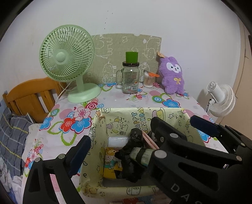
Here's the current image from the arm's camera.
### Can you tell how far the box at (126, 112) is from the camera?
Looks like 193 millimetres.

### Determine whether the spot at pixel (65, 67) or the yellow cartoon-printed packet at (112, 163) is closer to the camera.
The yellow cartoon-printed packet at (112, 163) is closest.

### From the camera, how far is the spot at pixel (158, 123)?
Approximately 102 millimetres.

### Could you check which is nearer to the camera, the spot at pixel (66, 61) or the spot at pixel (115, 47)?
The nearer one is the spot at pixel (66, 61).

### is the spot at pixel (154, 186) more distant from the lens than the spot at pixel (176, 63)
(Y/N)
N

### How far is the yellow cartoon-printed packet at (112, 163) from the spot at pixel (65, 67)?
They're about 311 millimetres apart.

